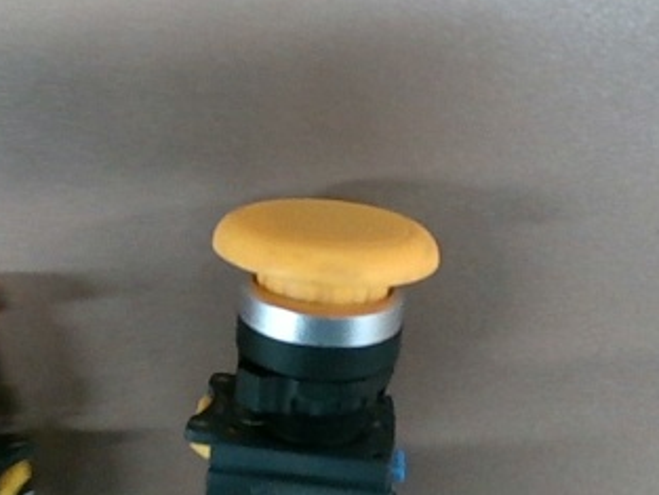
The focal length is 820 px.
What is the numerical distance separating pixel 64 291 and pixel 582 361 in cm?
11.1

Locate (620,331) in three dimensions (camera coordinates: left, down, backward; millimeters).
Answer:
(-60, 17, -166)

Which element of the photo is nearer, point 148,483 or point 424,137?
point 424,137

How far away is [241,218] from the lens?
0.475 ft

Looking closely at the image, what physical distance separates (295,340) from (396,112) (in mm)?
52

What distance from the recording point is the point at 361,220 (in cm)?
14.7

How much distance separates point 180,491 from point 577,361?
93mm

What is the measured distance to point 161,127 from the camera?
16.4 cm

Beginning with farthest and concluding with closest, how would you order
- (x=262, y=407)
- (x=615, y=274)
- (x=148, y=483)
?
(x=148, y=483) > (x=615, y=274) > (x=262, y=407)

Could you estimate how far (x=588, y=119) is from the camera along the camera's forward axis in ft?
0.51

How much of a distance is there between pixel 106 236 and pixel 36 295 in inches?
0.84

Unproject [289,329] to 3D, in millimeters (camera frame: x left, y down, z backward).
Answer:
(7, 14, -135)

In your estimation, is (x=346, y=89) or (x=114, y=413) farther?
(x=114, y=413)

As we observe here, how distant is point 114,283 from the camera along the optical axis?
174 mm

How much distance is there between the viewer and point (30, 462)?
188 mm

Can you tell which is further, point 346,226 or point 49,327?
point 49,327

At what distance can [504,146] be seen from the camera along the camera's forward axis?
15.9 cm

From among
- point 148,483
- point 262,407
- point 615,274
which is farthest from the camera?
point 148,483

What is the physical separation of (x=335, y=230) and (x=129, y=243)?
52 millimetres

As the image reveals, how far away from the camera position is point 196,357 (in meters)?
0.18

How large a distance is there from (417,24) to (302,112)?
28 millimetres

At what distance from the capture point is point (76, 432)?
185mm

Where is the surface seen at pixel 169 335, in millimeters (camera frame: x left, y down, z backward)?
(34, 19, -176)
